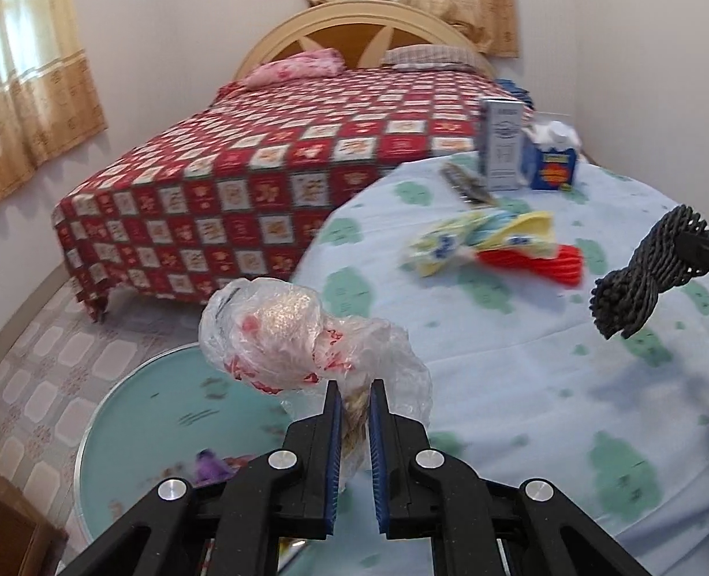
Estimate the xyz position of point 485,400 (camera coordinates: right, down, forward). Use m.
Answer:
(0.084, 0.071, 0.209)

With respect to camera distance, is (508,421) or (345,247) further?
(345,247)

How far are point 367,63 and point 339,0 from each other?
54.9cm

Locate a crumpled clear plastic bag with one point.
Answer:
[290, 340]

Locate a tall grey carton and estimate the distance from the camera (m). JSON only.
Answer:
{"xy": [502, 144], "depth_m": 0.416}

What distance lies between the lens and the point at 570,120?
6.940 feet

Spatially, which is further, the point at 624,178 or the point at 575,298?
the point at 624,178

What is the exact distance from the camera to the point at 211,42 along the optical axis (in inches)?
86.69

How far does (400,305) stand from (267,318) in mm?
155

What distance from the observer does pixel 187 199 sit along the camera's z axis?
2.671ft

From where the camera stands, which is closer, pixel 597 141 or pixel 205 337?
pixel 205 337

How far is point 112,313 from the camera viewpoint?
132.7cm

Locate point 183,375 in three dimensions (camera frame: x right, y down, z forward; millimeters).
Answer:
(-163, 82, 306)

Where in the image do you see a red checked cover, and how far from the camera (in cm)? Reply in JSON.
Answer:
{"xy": [261, 179], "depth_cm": 73.6}

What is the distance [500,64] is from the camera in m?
2.01

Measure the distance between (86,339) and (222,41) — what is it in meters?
2.40

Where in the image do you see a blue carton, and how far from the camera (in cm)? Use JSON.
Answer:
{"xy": [553, 161], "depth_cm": 42.5}

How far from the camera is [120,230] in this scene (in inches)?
36.80

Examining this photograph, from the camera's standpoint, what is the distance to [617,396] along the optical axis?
19.4cm

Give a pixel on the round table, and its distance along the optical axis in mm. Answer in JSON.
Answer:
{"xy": [556, 386], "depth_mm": 213}

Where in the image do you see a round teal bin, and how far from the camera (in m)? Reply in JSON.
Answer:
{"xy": [146, 421], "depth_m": 0.286}

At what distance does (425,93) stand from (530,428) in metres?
1.26

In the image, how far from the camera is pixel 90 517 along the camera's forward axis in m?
0.17
